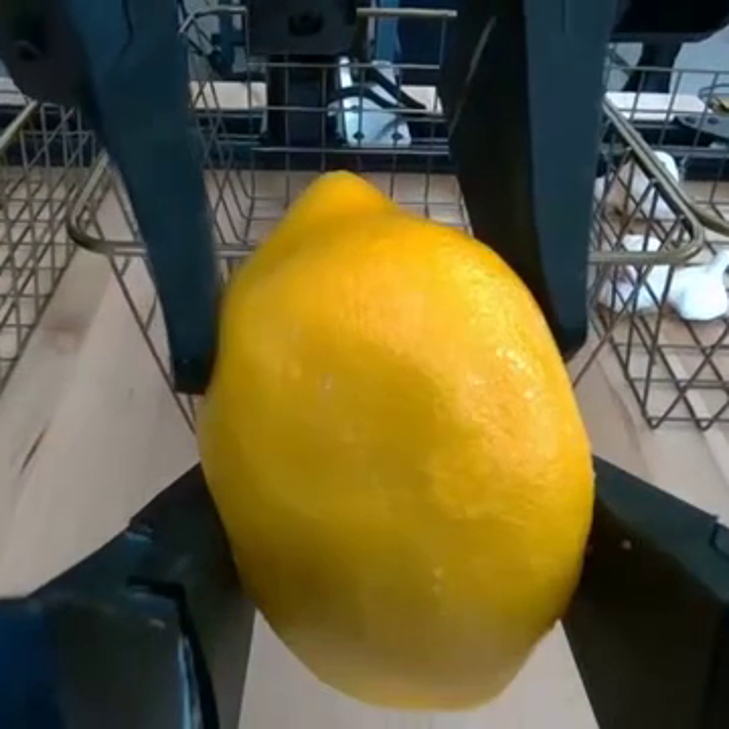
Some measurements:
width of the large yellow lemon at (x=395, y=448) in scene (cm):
5
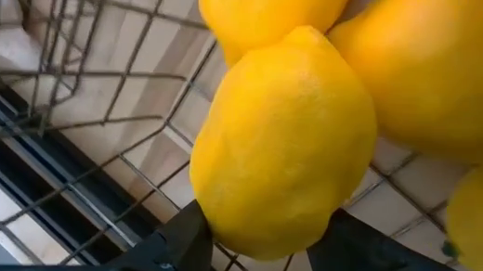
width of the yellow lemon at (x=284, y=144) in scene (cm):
5
